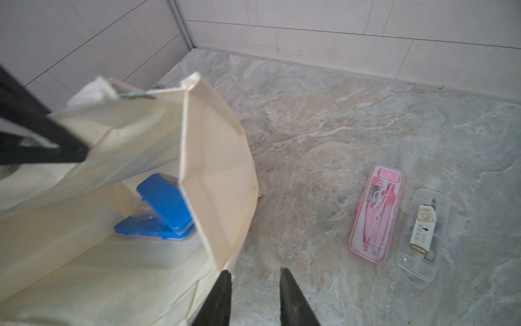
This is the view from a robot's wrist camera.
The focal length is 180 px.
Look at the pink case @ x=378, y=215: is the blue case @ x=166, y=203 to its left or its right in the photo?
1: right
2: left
2

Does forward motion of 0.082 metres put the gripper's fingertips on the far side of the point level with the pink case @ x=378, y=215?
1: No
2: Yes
1

